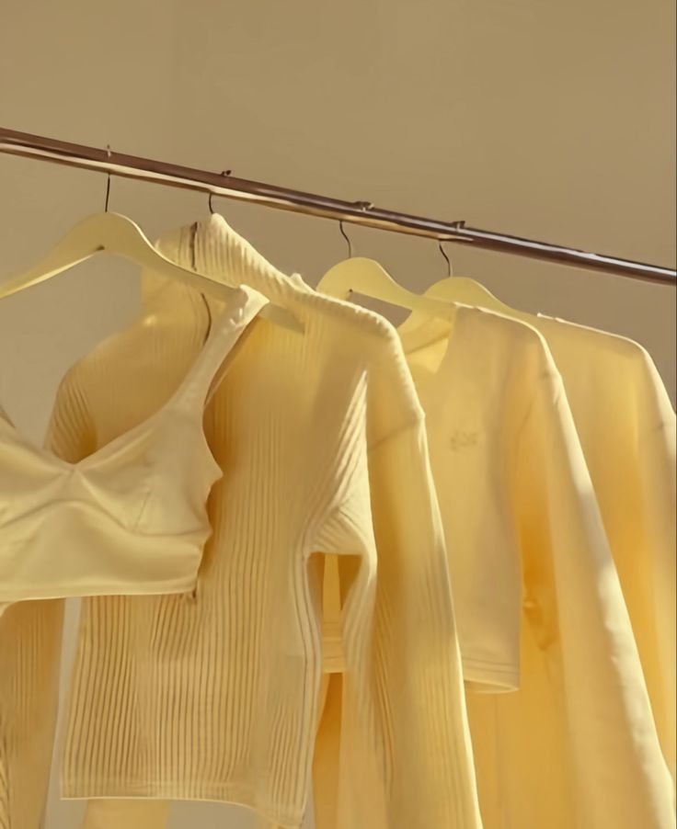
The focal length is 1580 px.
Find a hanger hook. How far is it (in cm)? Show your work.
Position in the image: (108, 182)
Endpoints: (107, 212), (109, 144)
Size in pixels = √((109 − 107)² + (212 − 144)²) = 68 px
Actual size ≈ 8.1 cm
Depth = focal length × actual size ÷ size in pixels = 1580 × 8.1 ÷ 68 = 188.2 cm
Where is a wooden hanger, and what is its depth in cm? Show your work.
Position in the image: (376, 287)
Endpoints: (327, 271), (453, 311)
Size in pixels = √((453 − 327)² + (311 − 271)²) = 132 px
Actual size ≈ 16.8 cm
Depth = focal length × actual size ÷ size in pixels = 1580 × 16.8 ÷ 132 = 201.1 cm
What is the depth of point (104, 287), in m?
2.42
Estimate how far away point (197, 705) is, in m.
1.74
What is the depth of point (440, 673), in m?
1.71
